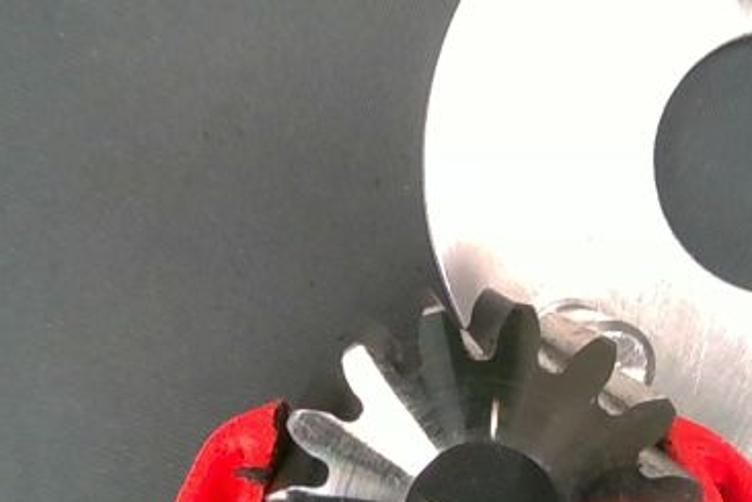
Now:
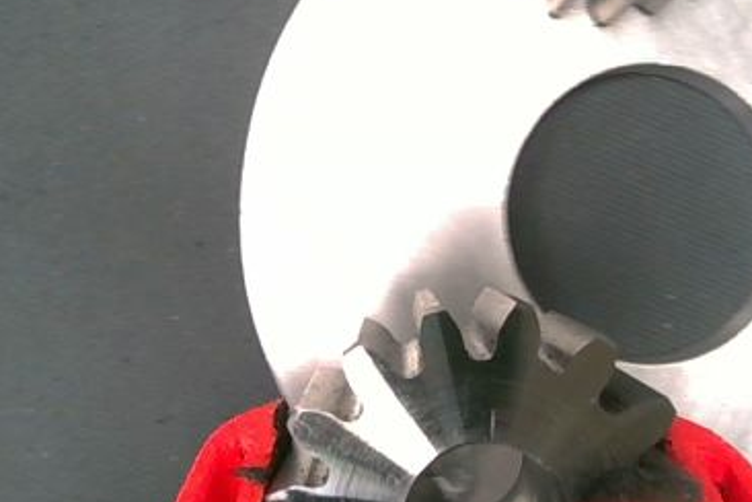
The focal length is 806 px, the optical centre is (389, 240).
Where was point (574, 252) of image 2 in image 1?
[709, 197]
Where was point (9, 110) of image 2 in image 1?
[212, 60]
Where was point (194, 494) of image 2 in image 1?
on the gripper
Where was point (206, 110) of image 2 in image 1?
[388, 63]
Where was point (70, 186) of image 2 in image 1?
[266, 129]
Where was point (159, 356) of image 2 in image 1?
[342, 283]
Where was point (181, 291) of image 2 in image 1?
[363, 224]
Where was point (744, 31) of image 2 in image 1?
out of view
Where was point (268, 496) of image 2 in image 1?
on the gripper
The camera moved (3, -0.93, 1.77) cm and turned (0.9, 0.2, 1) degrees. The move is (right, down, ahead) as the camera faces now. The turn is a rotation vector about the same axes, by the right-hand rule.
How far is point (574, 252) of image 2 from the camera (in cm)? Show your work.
Same point in image 1: (709, 197)
Lens distortion: small
Corrected for the turn = (709, 197) rotated by (-0.9, -0.2, -1) degrees = (705, 204)
Parallax in x = 705 − 574 = 131 px
Pixels from centre = 705 − 389 = 316 px
Depth = (focal length × move right − pixels from centre × move ahead) ÷ parallax = (806 × 3 − 316 × 1.77) ÷ 131 = (2418 − 559.32) ÷ 131 = 1858.68 ÷ 131 = 14.2 cm
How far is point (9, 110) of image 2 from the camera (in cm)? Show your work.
Same point in image 1: (212, 60)
Lens distortion: small
Corrected for the turn = (212, 60) rotated by (-0.9, -0.2, -1) degrees = (207, 76)
Parallax in x = 207 − 9 = 198 px
Pixels from centre = 207 − 389 = -182 px
Depth = (focal length × move right − pixels from centre × move ahead) ÷ parallax = (806 × 3 − (-182) × 1.77) ÷ 198 = (2418 − (-322.14)) ÷ 198 = 2740.14 ÷ 198 = 13.8 cm
